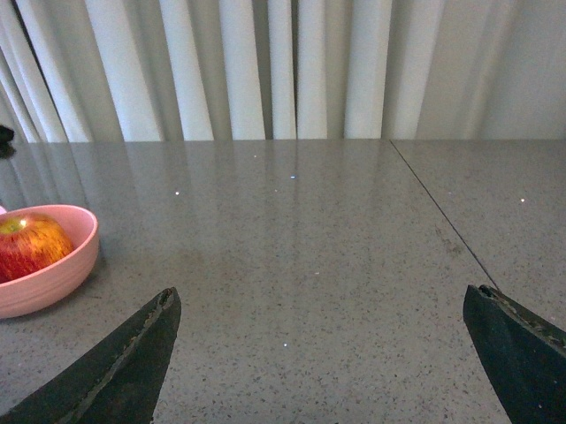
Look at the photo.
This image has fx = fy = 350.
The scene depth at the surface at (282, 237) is 16 in.
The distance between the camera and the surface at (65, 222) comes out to 14 in.
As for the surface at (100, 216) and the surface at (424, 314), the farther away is the surface at (100, 216).
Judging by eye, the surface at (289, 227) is 17 in from the camera.
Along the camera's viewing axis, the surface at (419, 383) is 10 in out.
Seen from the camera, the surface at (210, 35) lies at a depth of 24 in.
